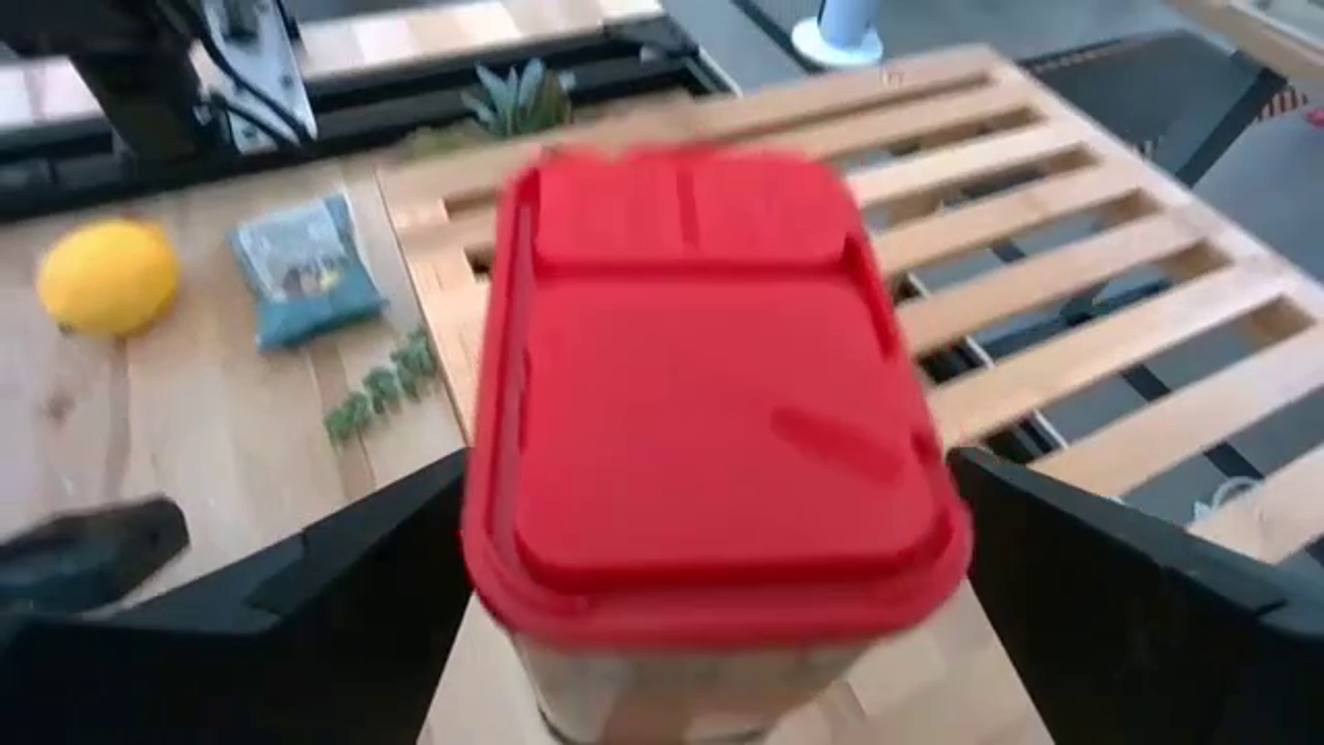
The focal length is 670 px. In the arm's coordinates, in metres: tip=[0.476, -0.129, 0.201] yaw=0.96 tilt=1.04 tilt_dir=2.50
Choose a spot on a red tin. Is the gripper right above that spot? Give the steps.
Red tin: pixel (704, 394)
Spot straight below the gripper: (724, 481)
Error right in the picture ~ -0.008 m
Error up in the picture ~ -0.013 m, after correcting for the viewing angle (in raw pixels, the point is above the landing spot)
Picture right, in the arm's axes = (cos(yaw), sin(yaw)) = (cos(0.96), sin(0.96)) = (0.574, 0.819)
Picture up, in the arm's axes = (-sin(yaw), cos(yaw)) = (-0.819, 0.574)
Move = error right * picture right + error up * picture up = -0.008 * (0.574, 0.819) + (-0.013) * (-0.819, 0.574) = (0.006, -0.014) m
Target = tip + move = (0.476, -0.129) + (0.006, -0.014) = (0.482, -0.143) m
Distance to move = sqrt(0.006**2 + (-0.014)**2) = 0.015 m
Lined up (within 0.02 m)? 0.015 < 0.02, so yes
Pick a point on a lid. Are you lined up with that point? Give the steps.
Lid: pixel (714, 445)
Spot straight below the gripper: (724, 481)
Error right in the picture ~ -0.007 m
Error up in the picture ~ -0.020 m, after correcting for the viewing angle (in raw pixels, the point is above the landing spot)
Picture right, in the arm's axes = (cos(yaw), sin(yaw)) = (cos(0.96), sin(0.96)) = (0.574, 0.819)
Picture up, in the arm's axes = (-sin(yaw), cos(yaw)) = (-0.819, 0.574)
Move = error right * picture right + error up * picture up = -0.007 * (0.574, 0.819) + (-0.020) * (-0.819, 0.574) = (0.012, -0.017) m
Target = tip + move = (0.476, -0.129) + (0.012, -0.017) = (0.488, -0.146) m
Distance to move = sqrt(0.012**2 + (-0.017)**2) = 0.021 m
Lined up (within 0.02 m)? 0.021 >= 0.02, so no
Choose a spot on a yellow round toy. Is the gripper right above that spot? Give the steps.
Yellow round toy: pixel (104, 274)
Spot straight below the gripper: (724, 481)
Error right in the picture ~ -0.287 m
Error up in the picture ~ 0.193 m
Picture right, in the arm's axes = (cos(yaw), sin(yaw)) = (cos(0.96), sin(0.96)) = (0.574, 0.819)
Picture up, in the arm's axes = (-sin(yaw), cos(yaw)) = (-0.819, 0.574)
Move = error right * picture right + error up * picture up = -0.287 * (0.574, 0.819) + 0.193 * (-0.819, 0.574) = (-0.323, -0.124) m
Target = tip + move = (0.476, -0.129) + (-0.323, -0.124) = (0.153, -0.253) m
Distance to move = sqrt((-0.323)**2 + (-0.124)**2) = 0.346 m
Lined up (within 0.02 m)? 0.346 >= 0.02, so no
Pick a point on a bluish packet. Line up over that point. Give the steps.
Bluish packet: pixel (307, 265)
Spot straight below the gripper: (724, 481)
Error right in the picture ~ -0.203 m
Error up in the picture ~ 0.227 m
Picture right, in the arm's axes = (cos(yaw), sin(yaw)) = (cos(0.96), sin(0.96)) = (0.574, 0.819)
Picture up, in the arm's axes = (-sin(yaw), cos(yaw)) = (-0.819, 0.574)
Move = error right * picture right + error up * picture up = -0.203 * (0.574, 0.819) + 0.227 * (-0.819, 0.574) = (-0.302, -0.036) m
Target = tip + move = (0.476, -0.129) + (-0.302, -0.036) = (0.174, -0.165) m
Distance to move = sqrt((-0.302)**2 + (-0.036)**2) = 0.304 m
Lined up before moving (within 0.02 m)? 0.304 >= 0.02, so no
